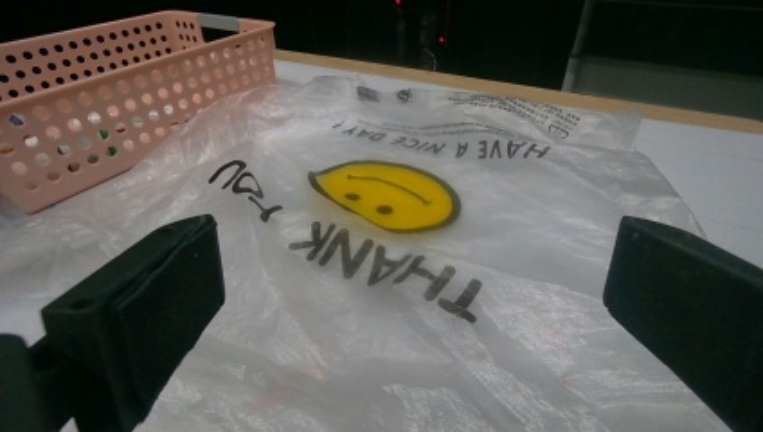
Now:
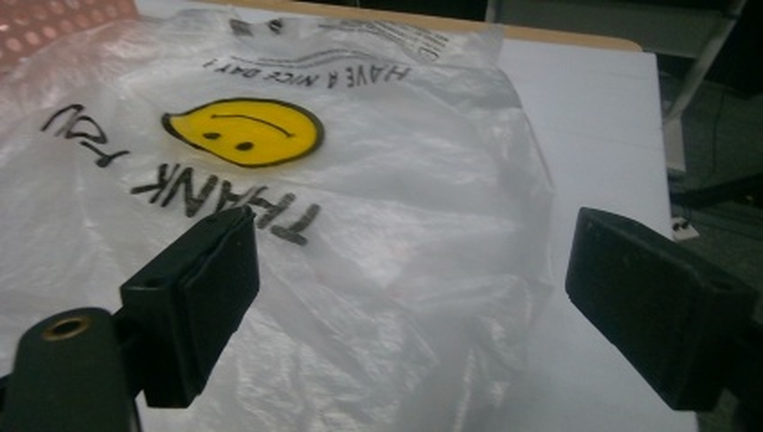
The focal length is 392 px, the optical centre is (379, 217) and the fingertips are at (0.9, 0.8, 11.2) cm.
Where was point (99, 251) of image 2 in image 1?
[280, 306]
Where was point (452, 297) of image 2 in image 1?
[641, 399]
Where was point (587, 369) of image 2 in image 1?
out of view
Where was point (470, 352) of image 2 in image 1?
out of view
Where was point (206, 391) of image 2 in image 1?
out of view
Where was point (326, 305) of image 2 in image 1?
[508, 390]
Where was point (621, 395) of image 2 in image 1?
out of view
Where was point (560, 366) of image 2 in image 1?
out of view
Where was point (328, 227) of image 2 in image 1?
[492, 305]
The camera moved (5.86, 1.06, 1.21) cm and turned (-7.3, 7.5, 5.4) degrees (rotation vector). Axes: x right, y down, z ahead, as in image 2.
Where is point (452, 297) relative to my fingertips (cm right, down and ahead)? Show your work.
In image 1: (641, 399)
Lens distortion: small
With the camera's turn undone = (641, 399) rotated by (7.3, -7.5, -5.4) degrees = (575, 311)
Disparity in x = 575 - 452 = 123 px
Pixels from centre = 575 - 379 = 196 px
Depth = (focal length * move right - pixels from centre * move ahead) / disparity = (392 * 5.86 - 196 * 1.21) / 123 = (2297.12 - 237.16) / 123 = 2059.96 / 123 = 16.7 cm
Right of the camera = (x - centre x) * depth / focal length = (452 - 379) * 16.7 / 392 = 3.1 cm
Down from the camera = (y - centre y) * depth / focal length = (297 - 217) * 16.7 / 392 = 3.4 cm
Offset = (right, down, depth) - fingertips = (3.1, 3.4, 16.7) - (0.9, 0.8, 11.2) = (2.2, 2.6, 5.5) cm
Would closing now pinch that exact spot? no
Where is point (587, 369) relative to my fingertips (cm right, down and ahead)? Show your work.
In image 1: out of view, so can't triangulate
Estimated depth ~ 14.6 cm
Right of the camera = (x - centre x) * depth / focal length = (587 - 379) * 14.6 / 392 = 7.7 cm
Down from the camera = (y - centre y) * depth / focal length = (369 - 217) * 14.6 / 392 = 5.7 cm
Offset = (right, down, depth) - fingertips = (7.7, 5.7, 14.6) - (0.9, 0.8, 11.2) = (6.8, 4.9, 3.4) cm
Would closing now pinch that exact spot? no
